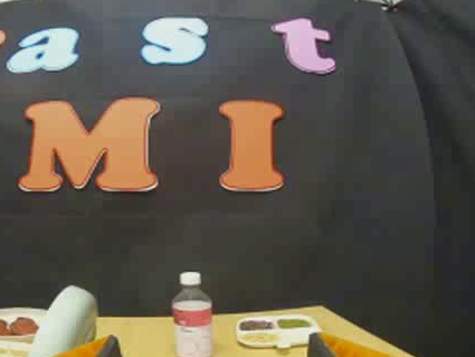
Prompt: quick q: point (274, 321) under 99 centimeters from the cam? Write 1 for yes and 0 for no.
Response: 1

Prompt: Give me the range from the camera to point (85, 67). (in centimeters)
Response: 86.0 centimeters

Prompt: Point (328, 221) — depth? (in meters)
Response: 0.887 meters

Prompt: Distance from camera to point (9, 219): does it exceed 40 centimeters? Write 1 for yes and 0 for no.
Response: 1

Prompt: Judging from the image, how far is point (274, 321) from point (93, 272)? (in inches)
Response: 17.2 inches

